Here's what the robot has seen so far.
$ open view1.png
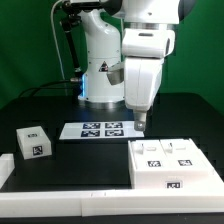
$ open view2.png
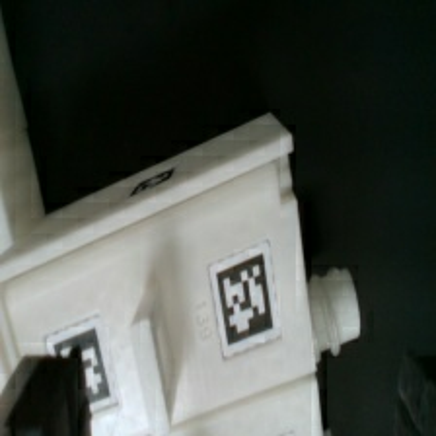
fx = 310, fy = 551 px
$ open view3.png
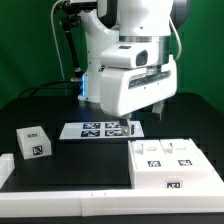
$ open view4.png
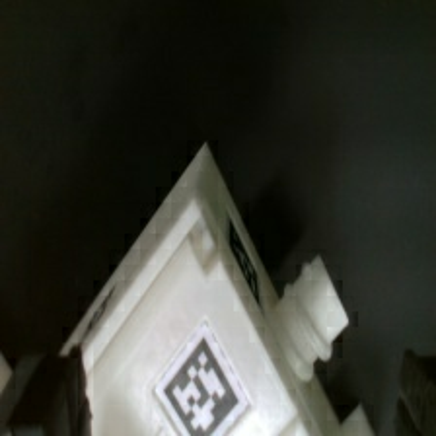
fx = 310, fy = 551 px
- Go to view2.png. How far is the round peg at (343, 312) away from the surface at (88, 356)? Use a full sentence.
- Going straight from the round peg at (343, 312) to the surface at (88, 356) covers 4.7 inches.
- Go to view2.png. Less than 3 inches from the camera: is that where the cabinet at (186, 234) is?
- No
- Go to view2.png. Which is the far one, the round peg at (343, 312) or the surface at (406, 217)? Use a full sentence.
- Of the round peg at (343, 312) and the surface at (406, 217), the more remote from the camera is the surface at (406, 217).
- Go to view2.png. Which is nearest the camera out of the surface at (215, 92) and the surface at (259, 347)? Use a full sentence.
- Out of the surface at (215, 92) and the surface at (259, 347), closest to the camera is the surface at (259, 347).
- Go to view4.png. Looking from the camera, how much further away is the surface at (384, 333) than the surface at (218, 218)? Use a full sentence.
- Behind the surface at (218, 218), at a greater camera distance, sits the surface at (384, 333), by 2.0 inches.
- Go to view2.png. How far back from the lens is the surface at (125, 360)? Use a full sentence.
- The image puts the surface at (125, 360) at a depth of 5.3 inches.
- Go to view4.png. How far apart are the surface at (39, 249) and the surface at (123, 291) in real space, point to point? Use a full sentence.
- As the crow flies, the surface at (39, 249) to the surface at (123, 291) is 3.2 inches.
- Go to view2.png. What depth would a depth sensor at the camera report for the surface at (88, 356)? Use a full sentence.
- Along the camera's viewing axis, the surface at (88, 356) is 5.3 inches out.
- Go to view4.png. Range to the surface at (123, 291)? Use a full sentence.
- The camera sees the surface at (123, 291) at a depth of 4.4 inches.
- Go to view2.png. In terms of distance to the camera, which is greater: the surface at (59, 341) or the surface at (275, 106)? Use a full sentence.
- Comparing how far the surface at (59, 341) and the surface at (275, 106) are from the camera, the farther is the surface at (275, 106).
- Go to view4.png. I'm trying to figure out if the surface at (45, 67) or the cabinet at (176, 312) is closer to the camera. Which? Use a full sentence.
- Of the surface at (45, 67) and the cabinet at (176, 312), the camera is closer to the cabinet at (176, 312).
